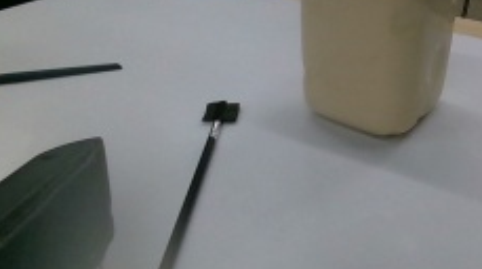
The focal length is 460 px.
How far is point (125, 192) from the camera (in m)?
0.268
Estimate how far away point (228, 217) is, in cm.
24.7
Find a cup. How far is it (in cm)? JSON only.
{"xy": [382, 30], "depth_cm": 25.7}
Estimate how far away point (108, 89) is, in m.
0.375
